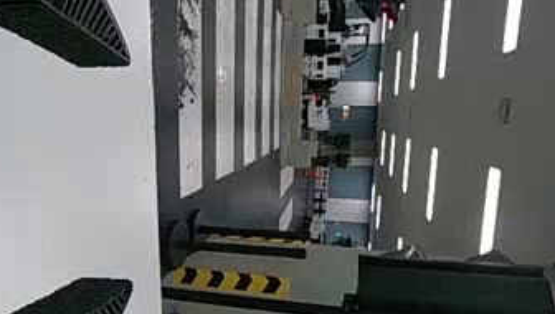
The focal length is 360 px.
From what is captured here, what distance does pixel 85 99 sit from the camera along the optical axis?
43.6cm

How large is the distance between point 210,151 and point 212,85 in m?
0.551

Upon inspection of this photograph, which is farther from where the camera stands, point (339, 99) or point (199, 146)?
point (339, 99)

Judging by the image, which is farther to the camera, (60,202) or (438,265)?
(438,265)

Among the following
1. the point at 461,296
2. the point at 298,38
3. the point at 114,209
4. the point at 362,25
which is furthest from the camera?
the point at 362,25

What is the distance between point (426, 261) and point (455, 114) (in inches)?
171.67

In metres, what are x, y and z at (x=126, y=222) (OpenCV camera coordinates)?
(-0.230, 0.099, 0.531)

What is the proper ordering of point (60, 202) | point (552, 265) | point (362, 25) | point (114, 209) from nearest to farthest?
point (60, 202) → point (114, 209) → point (552, 265) → point (362, 25)

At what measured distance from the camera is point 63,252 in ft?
1.331

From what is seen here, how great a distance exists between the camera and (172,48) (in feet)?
7.448

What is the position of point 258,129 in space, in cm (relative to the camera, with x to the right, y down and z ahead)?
(-25.8, -35.5, 473.5)

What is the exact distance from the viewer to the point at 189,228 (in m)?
2.628

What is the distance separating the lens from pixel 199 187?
2.799 metres

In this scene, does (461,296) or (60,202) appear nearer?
(60,202)

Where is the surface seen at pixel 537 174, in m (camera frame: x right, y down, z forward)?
(2.149, 0.146, 3.023)

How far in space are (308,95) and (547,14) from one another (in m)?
6.347

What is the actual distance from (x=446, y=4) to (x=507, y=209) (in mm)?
3850

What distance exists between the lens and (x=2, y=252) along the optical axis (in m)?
0.328

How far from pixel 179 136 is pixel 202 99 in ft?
1.612

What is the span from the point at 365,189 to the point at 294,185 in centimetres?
309.9

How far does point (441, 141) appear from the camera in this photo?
18.966 feet

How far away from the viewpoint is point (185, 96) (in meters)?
2.483

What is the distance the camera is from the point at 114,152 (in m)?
0.499
